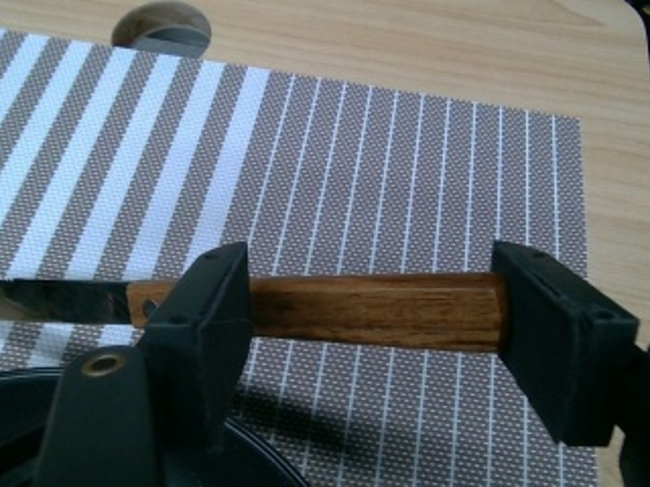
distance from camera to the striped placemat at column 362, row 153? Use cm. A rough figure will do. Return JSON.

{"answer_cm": 20}

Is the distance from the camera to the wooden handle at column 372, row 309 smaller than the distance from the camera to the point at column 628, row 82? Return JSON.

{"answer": true}

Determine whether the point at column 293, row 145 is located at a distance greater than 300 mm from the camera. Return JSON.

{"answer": false}

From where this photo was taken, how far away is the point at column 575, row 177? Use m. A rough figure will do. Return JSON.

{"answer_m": 0.20}

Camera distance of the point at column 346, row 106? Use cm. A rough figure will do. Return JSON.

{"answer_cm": 21}

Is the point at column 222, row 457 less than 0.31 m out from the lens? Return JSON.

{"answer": true}

